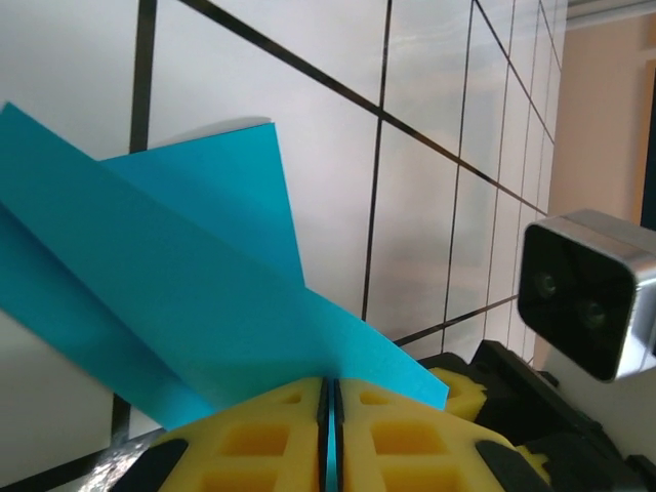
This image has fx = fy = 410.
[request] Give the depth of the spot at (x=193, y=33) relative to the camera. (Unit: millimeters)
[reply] 91
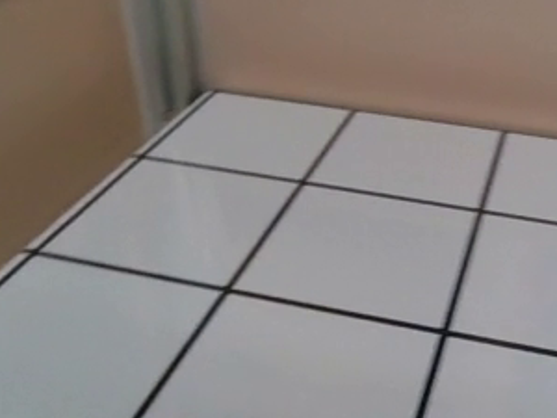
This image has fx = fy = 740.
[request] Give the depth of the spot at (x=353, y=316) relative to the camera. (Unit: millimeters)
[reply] 318
